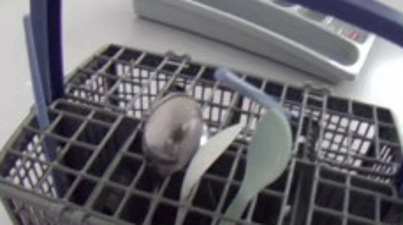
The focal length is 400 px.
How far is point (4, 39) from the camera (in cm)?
49.5
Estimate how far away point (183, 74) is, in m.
0.260
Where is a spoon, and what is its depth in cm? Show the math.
Location: (171, 134)
Opposite edges: (144, 143), (205, 123)
Span in pixels = √((205 − 144)² + (143 − 123)²) = 64 px
Real span ≈ 3.3 cm
Distance = focal length × real span / span in pixels = 400 × 3.3 / 64 = 20.6 cm
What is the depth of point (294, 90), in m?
0.268
